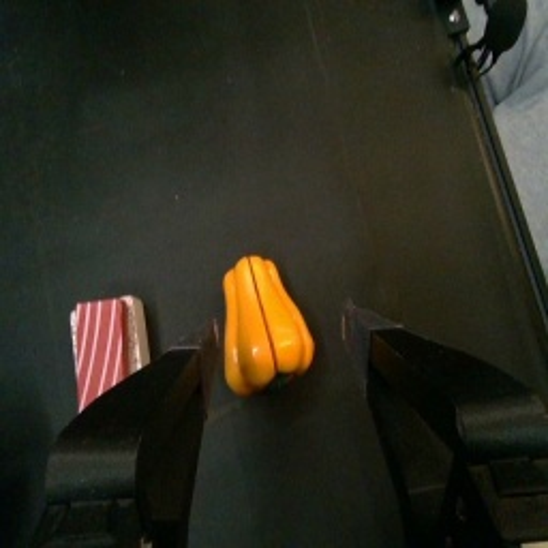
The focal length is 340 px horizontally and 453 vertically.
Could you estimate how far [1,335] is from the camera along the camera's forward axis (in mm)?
203

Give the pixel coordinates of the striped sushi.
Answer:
[103, 349]

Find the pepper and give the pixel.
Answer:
[268, 324]

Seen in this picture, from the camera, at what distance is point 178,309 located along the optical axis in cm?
20.9
